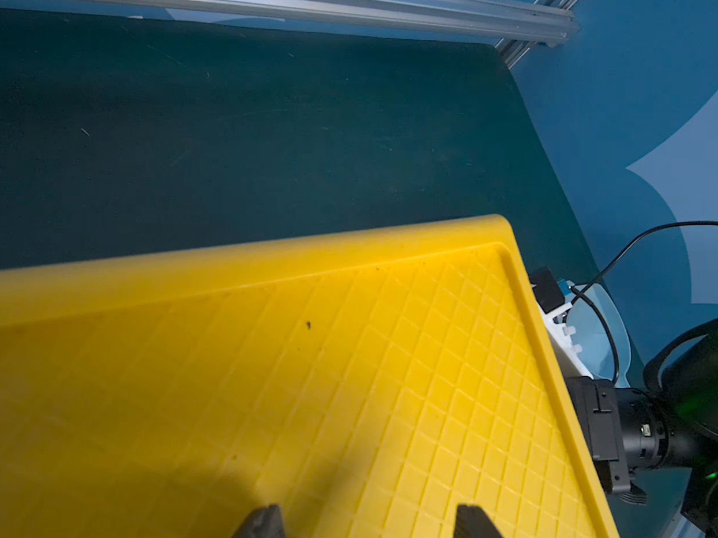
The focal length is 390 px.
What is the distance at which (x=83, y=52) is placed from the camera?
1.037ft

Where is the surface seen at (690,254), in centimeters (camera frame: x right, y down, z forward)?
(46.1, -1.9, 53.0)

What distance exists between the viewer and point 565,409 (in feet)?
0.476

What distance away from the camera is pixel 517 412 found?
0.468ft

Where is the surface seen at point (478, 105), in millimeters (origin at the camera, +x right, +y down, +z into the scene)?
(165, -210, 540)

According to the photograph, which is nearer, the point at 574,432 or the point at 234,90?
the point at 574,432

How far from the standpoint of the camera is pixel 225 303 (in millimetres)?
108

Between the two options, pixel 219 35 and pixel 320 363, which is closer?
pixel 320 363

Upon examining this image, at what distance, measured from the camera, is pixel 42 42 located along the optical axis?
0.305 metres

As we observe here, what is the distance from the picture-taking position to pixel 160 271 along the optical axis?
100mm

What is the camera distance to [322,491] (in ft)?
0.346

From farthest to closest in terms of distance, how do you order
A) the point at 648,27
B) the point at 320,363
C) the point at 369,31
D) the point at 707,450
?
the point at 648,27
the point at 369,31
the point at 707,450
the point at 320,363

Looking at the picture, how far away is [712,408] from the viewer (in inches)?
9.09

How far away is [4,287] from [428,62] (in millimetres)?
525

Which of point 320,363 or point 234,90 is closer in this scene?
point 320,363

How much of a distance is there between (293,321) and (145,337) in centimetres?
3.8

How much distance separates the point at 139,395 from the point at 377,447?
66 millimetres

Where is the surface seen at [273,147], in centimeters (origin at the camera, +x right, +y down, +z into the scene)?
(-8.1, -10.6, 37.0)

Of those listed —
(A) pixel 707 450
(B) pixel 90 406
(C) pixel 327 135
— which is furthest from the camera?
(C) pixel 327 135

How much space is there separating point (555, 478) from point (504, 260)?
80 millimetres

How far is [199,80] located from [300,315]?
12.54 inches

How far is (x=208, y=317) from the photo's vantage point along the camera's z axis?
0.105 metres
